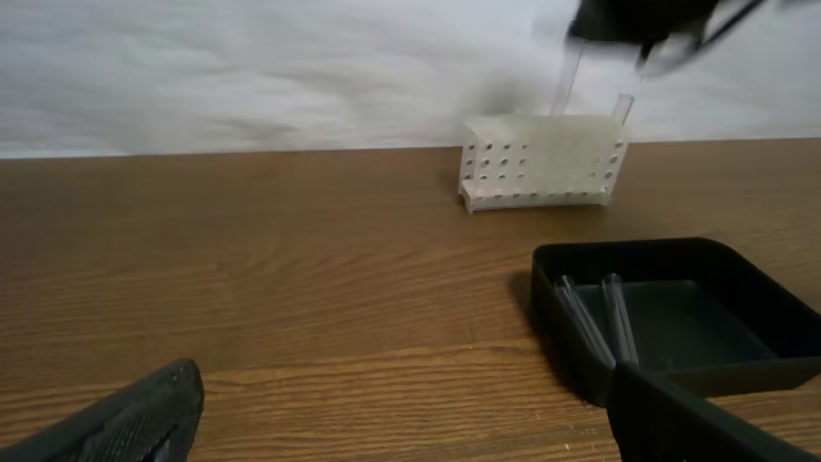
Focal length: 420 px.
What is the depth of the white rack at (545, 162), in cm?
47.8
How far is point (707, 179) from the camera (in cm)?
58.6
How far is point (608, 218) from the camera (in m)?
0.48
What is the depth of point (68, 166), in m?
0.54
